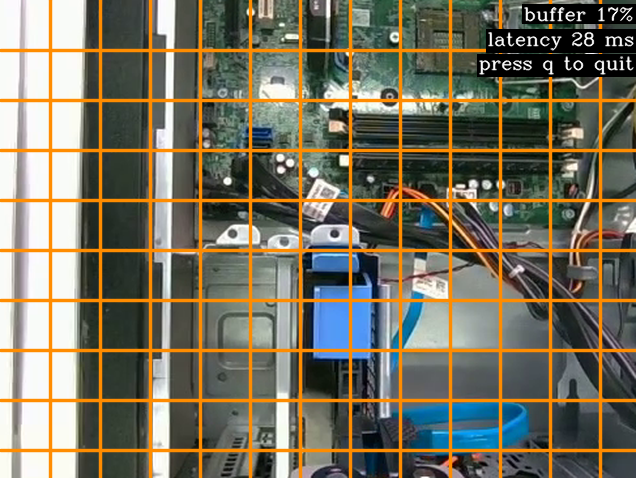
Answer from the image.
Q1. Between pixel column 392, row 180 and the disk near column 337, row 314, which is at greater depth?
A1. Pixel column 392, row 180

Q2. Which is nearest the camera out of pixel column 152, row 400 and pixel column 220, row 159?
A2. Pixel column 152, row 400

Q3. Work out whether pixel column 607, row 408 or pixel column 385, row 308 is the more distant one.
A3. Pixel column 607, row 408

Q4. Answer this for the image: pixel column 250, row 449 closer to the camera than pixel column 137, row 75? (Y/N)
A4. N

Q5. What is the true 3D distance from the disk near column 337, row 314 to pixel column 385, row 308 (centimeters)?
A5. 2.2 centimeters

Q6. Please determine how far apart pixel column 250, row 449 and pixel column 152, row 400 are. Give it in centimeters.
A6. 14.2 centimeters

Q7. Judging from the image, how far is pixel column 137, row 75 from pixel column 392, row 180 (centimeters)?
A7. 17.5 centimeters

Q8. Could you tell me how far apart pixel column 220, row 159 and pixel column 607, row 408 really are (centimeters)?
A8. 27.2 centimeters

